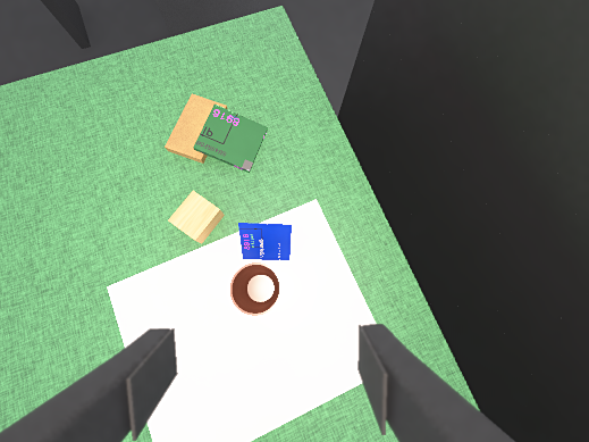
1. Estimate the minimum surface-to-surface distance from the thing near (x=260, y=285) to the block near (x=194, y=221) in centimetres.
around 9.8 centimetres
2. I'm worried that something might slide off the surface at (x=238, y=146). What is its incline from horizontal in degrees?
around 10 degrees
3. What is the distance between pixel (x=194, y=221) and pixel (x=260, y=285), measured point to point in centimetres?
around 15.3 centimetres
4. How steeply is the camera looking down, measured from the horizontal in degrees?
around 76 degrees
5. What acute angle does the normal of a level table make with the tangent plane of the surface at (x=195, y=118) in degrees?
around 90 degrees
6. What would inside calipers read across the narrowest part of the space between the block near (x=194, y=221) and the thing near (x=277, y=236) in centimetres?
around 4.7 centimetres
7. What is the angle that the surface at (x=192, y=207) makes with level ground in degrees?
around 0 degrees
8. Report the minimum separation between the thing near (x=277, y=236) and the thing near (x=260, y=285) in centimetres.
around 2.2 centimetres
